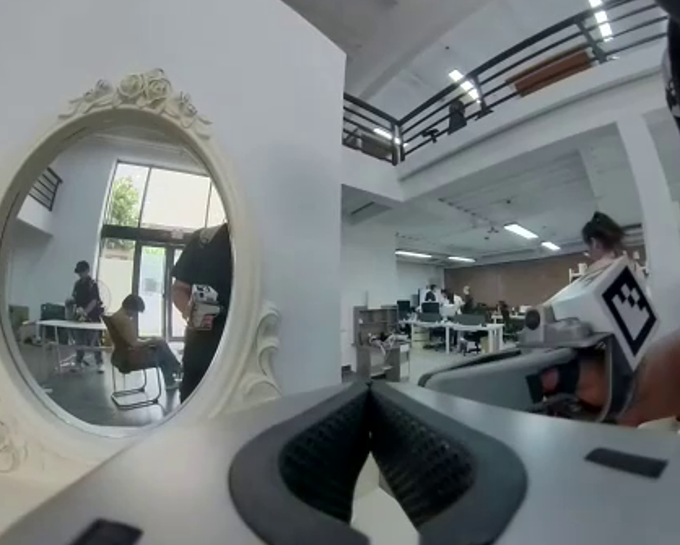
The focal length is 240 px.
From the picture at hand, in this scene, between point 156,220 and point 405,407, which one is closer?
point 405,407

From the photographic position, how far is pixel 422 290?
17.115 ft

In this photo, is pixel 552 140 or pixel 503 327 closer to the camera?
pixel 552 140

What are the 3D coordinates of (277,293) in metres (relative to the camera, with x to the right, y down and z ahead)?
(-0.131, 0.044, 0.510)

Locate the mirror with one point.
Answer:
(113, 275)

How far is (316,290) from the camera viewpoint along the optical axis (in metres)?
0.569

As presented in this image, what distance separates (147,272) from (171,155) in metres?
0.230

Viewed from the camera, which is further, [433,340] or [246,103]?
[433,340]

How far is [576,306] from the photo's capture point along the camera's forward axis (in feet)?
0.435

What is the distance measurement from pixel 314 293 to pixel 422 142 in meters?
3.355

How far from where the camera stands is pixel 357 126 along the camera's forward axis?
2.956 m

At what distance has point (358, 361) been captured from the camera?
3802 millimetres

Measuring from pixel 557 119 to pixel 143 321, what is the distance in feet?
8.936

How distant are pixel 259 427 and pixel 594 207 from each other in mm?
4864

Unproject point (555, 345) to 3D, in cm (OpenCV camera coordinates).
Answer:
(15.7, 5.5, 13.6)

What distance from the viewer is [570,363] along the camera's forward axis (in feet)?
0.377

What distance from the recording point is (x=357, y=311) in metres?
3.972

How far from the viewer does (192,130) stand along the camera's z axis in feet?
1.324
